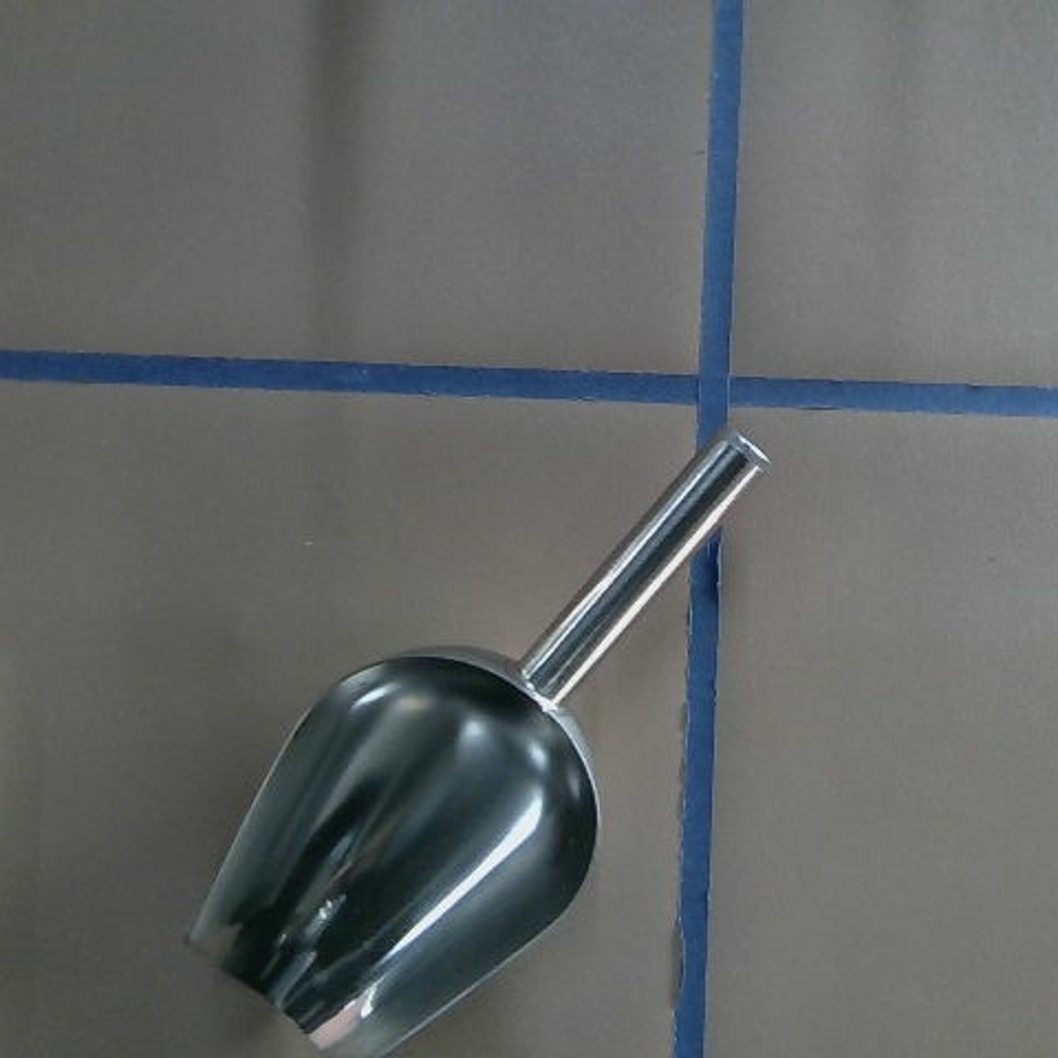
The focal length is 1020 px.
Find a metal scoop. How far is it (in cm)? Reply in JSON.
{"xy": [426, 849], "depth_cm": 31.2}
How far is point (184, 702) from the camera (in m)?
0.35
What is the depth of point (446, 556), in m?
0.35
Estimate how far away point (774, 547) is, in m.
0.35
